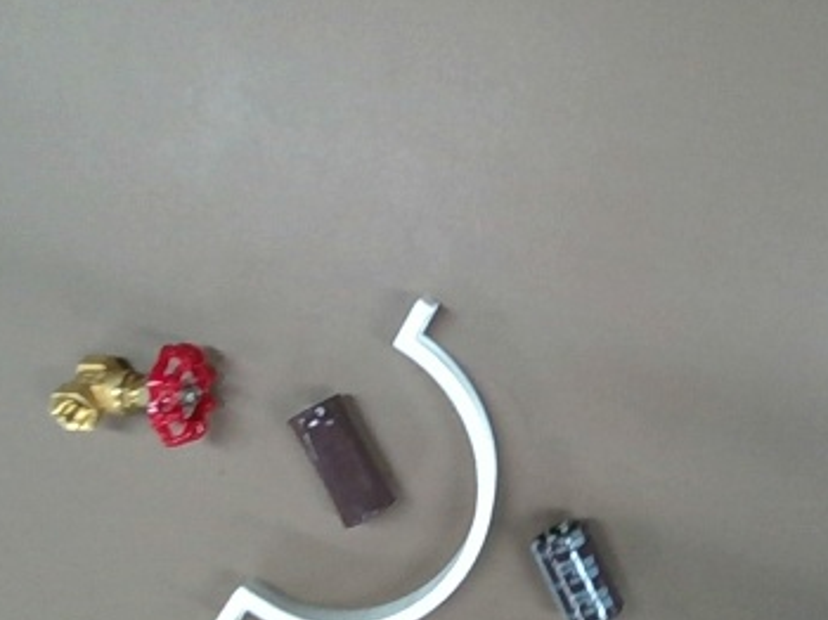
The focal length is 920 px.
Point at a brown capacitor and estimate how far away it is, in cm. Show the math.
Pixel: (330, 431)
Edges: (316, 406), (375, 514)
Span in the image = sqrt((375 - 316)**2 + (514 - 406)**2) = 123 px
Real span ~ 6.0 cm
Distance = focal length * real span / span in the image = 920 * 6.0 / 123 = 44.9 cm
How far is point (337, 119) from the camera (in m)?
0.46
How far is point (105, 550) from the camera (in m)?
0.49
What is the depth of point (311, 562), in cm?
47.9
